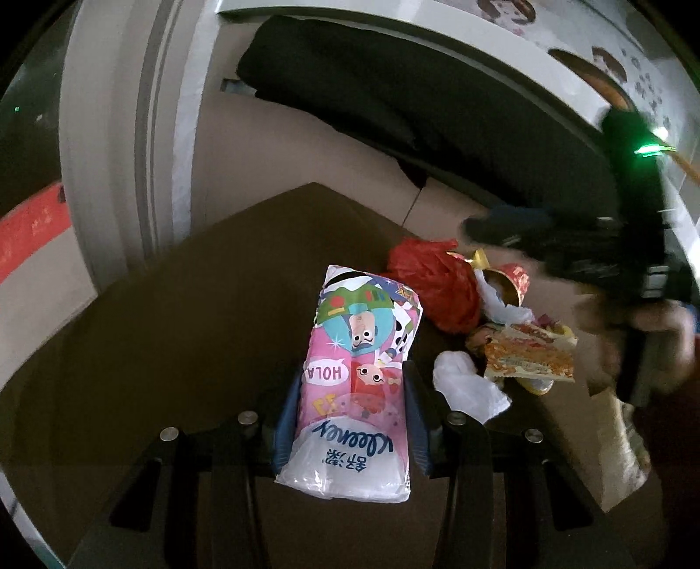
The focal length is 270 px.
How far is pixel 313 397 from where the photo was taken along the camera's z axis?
3.78 inches

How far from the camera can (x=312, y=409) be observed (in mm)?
93

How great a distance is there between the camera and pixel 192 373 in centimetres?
13.9

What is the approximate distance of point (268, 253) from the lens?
0.791 feet

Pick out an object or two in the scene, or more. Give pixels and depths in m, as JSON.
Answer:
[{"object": "tissue pack", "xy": [363, 372], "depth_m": 0.104}, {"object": "desk", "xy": [175, 333], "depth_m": 0.151}]

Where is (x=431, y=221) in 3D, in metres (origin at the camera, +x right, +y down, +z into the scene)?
(0.121, -0.110, 0.380)

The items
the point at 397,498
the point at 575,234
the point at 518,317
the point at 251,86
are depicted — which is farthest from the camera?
the point at 251,86

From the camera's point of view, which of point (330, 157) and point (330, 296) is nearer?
point (330, 296)

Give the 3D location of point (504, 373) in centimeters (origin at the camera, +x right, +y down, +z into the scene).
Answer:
(10.7, 5.5, 16.0)

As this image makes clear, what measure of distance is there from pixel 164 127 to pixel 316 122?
322 millimetres

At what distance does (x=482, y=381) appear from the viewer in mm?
172

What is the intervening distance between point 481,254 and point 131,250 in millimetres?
740

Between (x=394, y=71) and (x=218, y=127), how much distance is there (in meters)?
0.370

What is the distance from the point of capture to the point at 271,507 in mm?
104

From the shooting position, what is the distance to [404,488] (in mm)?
79

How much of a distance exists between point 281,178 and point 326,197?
0.426ft

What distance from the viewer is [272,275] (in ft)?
0.733

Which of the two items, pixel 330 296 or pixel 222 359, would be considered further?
pixel 222 359
